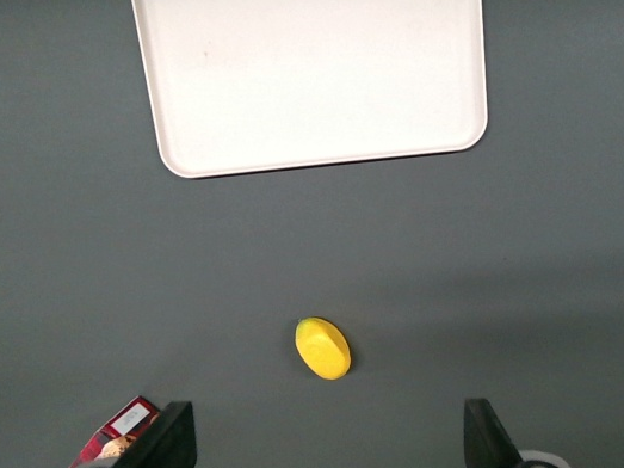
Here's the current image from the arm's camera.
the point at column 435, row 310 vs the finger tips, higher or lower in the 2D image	higher
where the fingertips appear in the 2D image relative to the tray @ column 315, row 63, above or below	below
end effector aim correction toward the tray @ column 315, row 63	3.6 cm to the left, then 20.4 cm up
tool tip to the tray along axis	39.8 cm
